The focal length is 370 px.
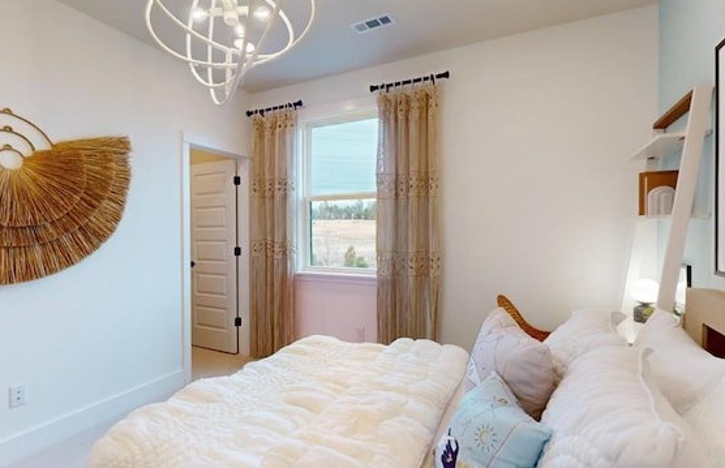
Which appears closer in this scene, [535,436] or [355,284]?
[535,436]

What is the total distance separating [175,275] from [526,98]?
3.23 m

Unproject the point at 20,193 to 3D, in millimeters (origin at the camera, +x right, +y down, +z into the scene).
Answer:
(-2003, -237, 2271)

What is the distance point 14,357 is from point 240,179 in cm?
226

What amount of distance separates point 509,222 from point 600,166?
718 millimetres

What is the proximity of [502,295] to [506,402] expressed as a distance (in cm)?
182

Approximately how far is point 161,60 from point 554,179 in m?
3.29

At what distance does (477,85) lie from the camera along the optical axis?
289 cm

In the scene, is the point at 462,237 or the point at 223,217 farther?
the point at 223,217

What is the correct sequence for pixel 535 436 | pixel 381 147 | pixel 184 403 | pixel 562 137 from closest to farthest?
pixel 535 436
pixel 184 403
pixel 562 137
pixel 381 147

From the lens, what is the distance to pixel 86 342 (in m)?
2.68

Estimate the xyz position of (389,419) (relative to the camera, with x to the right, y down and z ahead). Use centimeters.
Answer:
(9, 63, 125)

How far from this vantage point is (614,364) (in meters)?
0.97

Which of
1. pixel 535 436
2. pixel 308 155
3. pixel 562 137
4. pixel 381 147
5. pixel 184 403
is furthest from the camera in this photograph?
pixel 308 155

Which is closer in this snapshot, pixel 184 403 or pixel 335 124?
pixel 184 403

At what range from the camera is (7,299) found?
7.53ft

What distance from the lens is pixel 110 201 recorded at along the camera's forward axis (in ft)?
8.99

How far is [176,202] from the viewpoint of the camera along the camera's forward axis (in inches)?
130

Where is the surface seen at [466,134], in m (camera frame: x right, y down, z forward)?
(0.84, -0.80, 2.95)

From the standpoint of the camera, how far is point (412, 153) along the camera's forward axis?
10.0 feet

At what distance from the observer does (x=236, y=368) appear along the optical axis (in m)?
3.69

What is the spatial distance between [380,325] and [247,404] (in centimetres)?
181

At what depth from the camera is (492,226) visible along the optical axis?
2.85 m
